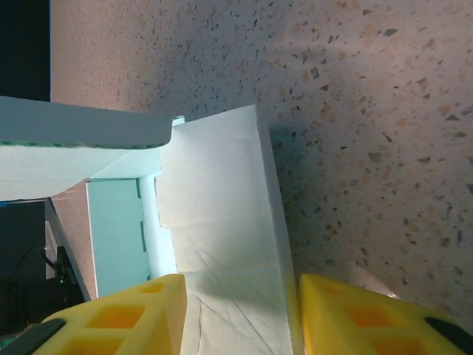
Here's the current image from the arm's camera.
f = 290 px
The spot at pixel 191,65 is 0.0 inches above the floor.
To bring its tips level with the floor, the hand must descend 1.5 inches.
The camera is 3.8 inches above the floor.
